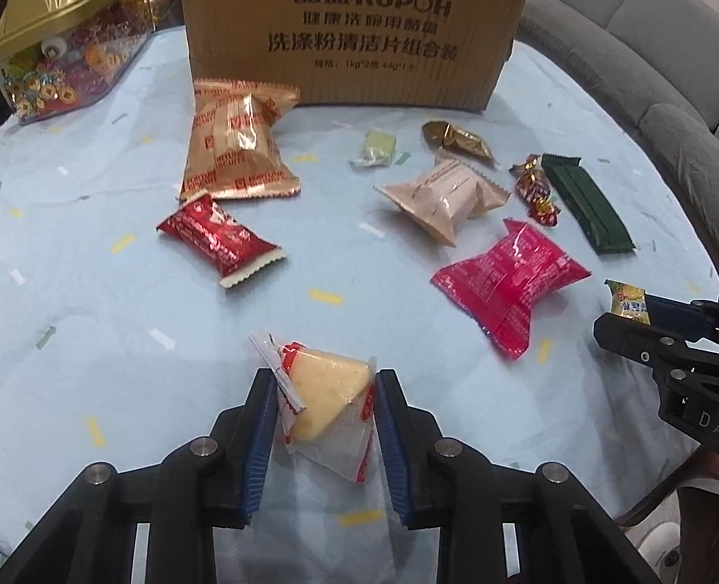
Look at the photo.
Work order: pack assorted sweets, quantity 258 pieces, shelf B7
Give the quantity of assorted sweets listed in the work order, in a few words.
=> 258 pieces
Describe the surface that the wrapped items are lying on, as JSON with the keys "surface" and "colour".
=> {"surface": "tablecloth", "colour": "light blue"}
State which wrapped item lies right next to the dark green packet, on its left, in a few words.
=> a small red and gold twist-wrapped candy
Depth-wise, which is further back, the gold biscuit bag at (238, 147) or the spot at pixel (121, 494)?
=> the gold biscuit bag at (238, 147)
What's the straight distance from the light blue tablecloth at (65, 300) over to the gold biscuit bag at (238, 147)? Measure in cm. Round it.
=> 12 cm
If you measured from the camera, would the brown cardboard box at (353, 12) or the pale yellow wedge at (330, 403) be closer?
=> the pale yellow wedge
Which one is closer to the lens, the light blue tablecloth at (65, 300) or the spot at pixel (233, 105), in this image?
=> the light blue tablecloth at (65, 300)
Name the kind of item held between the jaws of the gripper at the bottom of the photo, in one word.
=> snack
